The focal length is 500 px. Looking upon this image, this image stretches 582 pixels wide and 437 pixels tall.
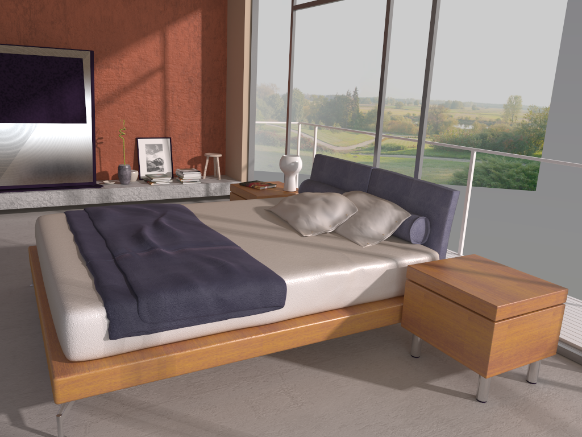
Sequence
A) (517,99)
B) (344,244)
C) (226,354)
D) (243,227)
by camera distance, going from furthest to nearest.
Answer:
1. (517,99)
2. (243,227)
3. (344,244)
4. (226,354)

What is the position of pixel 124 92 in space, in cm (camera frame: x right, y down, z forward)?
(-213, -161, 643)

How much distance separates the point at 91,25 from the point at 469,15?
62.5 ft

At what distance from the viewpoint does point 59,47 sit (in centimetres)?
596

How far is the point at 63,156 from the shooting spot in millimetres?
5834

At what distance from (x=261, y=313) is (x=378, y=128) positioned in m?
2.43

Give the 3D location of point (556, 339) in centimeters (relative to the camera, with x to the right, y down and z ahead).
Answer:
(144, 66, 273)

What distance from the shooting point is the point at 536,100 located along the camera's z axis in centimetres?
2145

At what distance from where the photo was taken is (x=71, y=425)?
2283mm

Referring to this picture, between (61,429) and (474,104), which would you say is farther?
(474,104)

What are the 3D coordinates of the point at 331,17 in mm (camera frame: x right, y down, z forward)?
(1759, -8795, 22126)

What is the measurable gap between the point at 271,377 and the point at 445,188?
1.65 meters

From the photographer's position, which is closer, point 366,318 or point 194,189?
point 366,318

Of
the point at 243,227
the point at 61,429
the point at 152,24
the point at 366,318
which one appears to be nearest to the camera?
the point at 61,429

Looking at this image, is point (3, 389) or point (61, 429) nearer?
point (61, 429)

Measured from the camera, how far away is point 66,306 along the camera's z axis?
2.21 metres

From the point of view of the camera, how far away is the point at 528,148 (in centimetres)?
2196

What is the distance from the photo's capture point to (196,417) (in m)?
2.38

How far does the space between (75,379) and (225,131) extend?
17.8ft

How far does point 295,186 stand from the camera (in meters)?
4.89

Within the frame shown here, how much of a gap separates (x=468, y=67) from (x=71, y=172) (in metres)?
19.6

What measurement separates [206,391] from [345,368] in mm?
791

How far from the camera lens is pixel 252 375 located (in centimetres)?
275
